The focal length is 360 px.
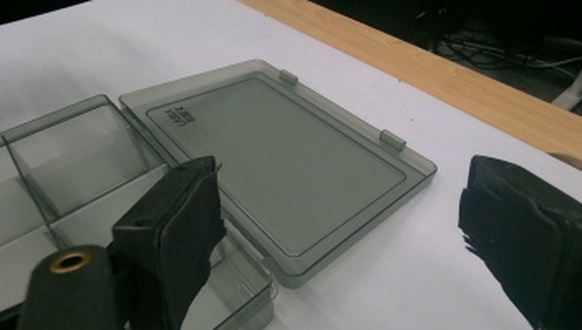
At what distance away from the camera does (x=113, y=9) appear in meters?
0.461

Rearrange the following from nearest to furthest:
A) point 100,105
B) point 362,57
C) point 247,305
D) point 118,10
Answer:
point 247,305 < point 100,105 < point 362,57 < point 118,10

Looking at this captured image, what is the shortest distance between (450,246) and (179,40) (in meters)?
0.344

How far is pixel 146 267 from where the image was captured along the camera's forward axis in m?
0.066

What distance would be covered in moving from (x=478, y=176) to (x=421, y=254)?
135mm

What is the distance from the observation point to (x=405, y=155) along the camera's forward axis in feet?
0.867

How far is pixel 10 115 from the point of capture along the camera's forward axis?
0.318 meters

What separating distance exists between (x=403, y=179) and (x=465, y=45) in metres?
1.682

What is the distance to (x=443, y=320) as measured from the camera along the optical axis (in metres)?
0.184

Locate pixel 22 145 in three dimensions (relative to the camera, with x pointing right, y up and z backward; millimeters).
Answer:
(-165, 12, -229)

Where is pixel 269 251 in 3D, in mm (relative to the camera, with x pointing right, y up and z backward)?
(-12, -48, -205)

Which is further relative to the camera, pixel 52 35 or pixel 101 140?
pixel 52 35

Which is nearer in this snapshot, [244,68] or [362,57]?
[244,68]

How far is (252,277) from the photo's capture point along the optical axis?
18.0cm

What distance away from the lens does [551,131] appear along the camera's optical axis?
0.303 m

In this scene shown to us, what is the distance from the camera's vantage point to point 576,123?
310 millimetres

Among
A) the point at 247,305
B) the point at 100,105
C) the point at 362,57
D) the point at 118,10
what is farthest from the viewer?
the point at 118,10

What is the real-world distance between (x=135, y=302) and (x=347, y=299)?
0.147 m

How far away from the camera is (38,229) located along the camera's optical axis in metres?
0.230

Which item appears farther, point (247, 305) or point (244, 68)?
point (244, 68)

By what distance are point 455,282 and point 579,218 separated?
15.2 centimetres

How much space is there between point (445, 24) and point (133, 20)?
1600mm

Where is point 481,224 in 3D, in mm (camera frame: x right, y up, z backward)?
(48, -15, -88)
